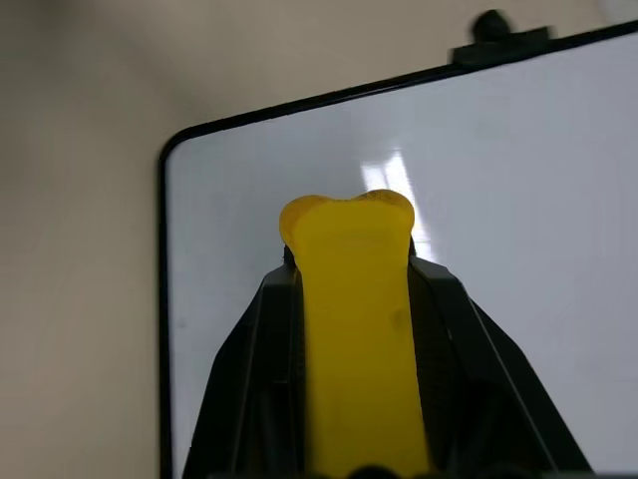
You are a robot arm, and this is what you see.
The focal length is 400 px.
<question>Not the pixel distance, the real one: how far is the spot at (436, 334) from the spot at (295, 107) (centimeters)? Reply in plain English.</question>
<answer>~11.7 centimetres</answer>
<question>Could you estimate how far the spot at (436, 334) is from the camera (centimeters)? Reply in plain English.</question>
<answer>The camera is 7.1 centimetres from the spot at (436, 334).</answer>
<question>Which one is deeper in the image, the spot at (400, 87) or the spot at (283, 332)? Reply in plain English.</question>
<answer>The more distant is the spot at (400, 87).</answer>
